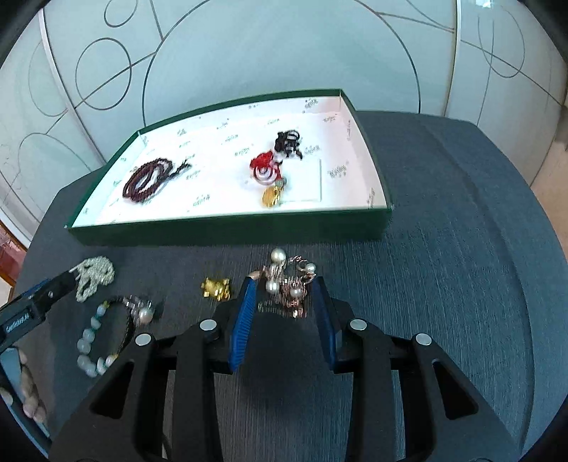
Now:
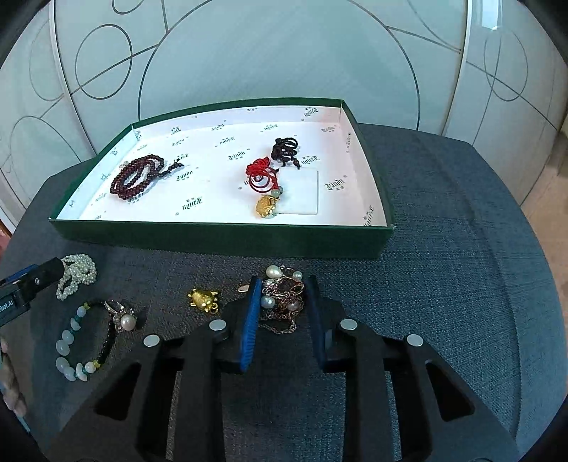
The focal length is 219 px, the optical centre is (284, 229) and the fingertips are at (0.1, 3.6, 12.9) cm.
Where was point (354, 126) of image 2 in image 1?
[352, 113]
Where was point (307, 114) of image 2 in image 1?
[308, 106]
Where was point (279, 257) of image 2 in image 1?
[286, 243]
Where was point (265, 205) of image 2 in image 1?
[271, 196]
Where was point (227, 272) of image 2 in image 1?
[237, 259]
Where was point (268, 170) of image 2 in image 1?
[272, 163]
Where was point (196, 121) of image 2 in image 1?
[201, 122]
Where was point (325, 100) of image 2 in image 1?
[324, 90]
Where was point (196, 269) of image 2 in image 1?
[209, 260]
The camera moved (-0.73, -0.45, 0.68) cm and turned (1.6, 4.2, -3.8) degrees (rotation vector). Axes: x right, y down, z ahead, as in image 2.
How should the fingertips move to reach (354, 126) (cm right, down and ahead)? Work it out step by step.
Same point in image 1: (352, 113)
Lens distortion: too large to triangulate
Depth ≈ 20.1 cm
Right of the camera ≈ 7.3 cm
Down from the camera ≈ -10.7 cm
From the fingertips = (right, down, depth) − fingertips = (7.3, -10.7, 20.1) − (0.1, 3.6, 12.9) = (7.2, -14.3, 7.2) cm
Would closing now pinch that exact spot? no
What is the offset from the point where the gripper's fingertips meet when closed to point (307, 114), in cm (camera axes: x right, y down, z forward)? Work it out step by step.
Same point in image 1: (308, 106)
Lens distortion: too large to triangulate
Depth ≈ 25.8 cm
Right of the camera ≈ 3.1 cm
Down from the camera ≈ -15.0 cm
From the fingertips = (right, down, depth) − fingertips = (3.1, -15.0, 25.8) − (0.1, 3.6, 12.9) = (3.0, -18.6, 12.9) cm
Would closing now pinch that exact spot? no
